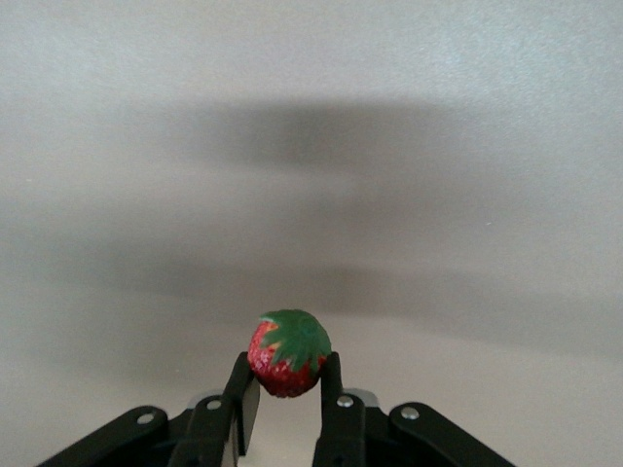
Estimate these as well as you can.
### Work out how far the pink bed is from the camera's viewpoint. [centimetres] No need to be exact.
I can't spot any pink bed.

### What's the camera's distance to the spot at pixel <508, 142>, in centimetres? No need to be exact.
Its depth is about 18 centimetres.

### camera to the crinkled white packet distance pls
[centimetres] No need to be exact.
I can't see the crinkled white packet here.

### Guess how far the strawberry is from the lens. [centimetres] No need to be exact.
I'd estimate 14 centimetres.

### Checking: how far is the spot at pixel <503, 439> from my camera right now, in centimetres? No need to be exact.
Close to 24 centimetres.

